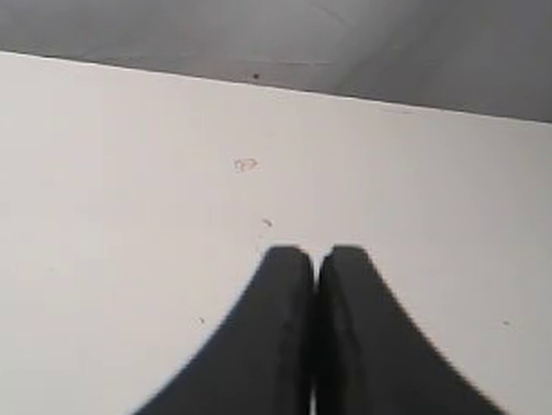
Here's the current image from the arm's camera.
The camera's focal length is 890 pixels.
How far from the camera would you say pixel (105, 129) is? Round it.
about 61 cm
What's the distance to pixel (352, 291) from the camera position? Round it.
about 10 cm
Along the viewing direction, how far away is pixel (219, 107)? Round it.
about 66 cm
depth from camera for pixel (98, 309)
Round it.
about 45 cm
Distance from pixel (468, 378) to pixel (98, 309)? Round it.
about 18 cm
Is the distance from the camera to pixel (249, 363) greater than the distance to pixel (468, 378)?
no
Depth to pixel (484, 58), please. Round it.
about 102 cm
